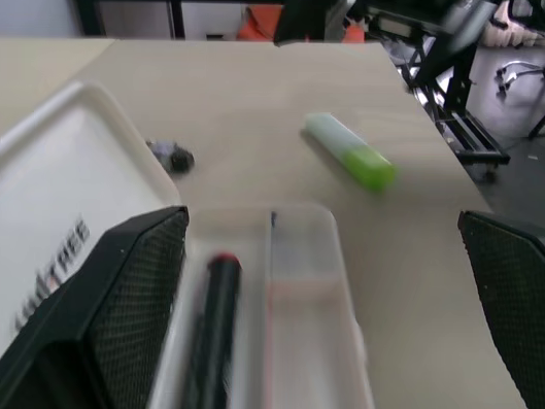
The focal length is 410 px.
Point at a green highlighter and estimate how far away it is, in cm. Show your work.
Position in the image: (348, 149)
Edges: (338, 162), (360, 137)
Size in the image = sqrt((360 - 338)^2 + (162 - 137)^2) = 33 px
Actual size ≈ 2.5 cm
Depth = focal length * actual size / size in the image = 410 * 2.5 / 33 = 31.1 cm
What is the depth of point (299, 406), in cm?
14.9
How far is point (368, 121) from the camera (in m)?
0.371
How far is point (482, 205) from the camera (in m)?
0.267
